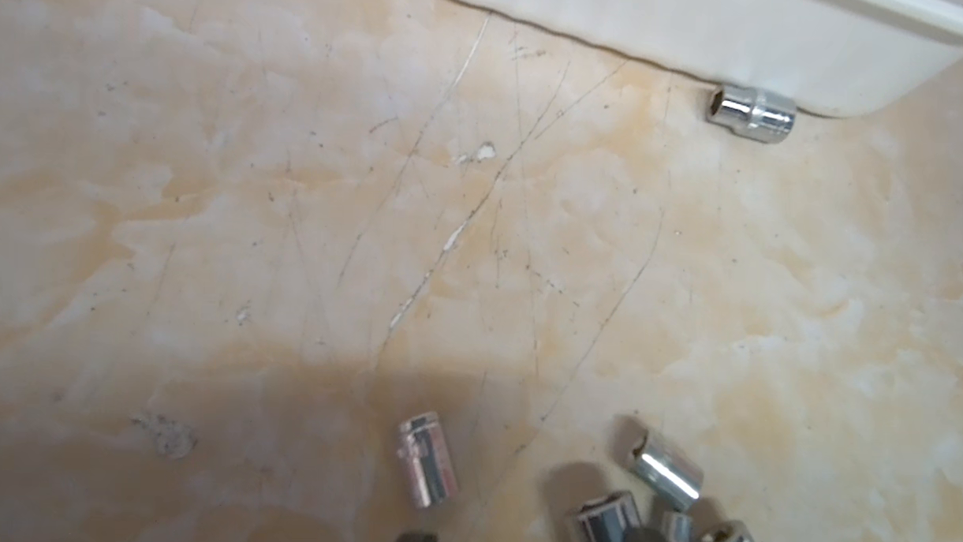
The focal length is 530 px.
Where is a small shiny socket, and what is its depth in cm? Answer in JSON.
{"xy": [421, 434], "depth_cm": 14.2}
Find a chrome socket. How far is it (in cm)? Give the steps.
Position in the image: (752, 112)
Edges: (710, 100), (793, 125)
Apparent span = √((793 - 710)² + (125 - 100)²) = 87 px
Real span ≈ 3.2 cm
Distance from the camera = focal length × real span / apparent span = 530 × 3.2 / 87 = 19.5 cm
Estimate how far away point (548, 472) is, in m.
0.154
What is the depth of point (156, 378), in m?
0.141
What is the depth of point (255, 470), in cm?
13.9
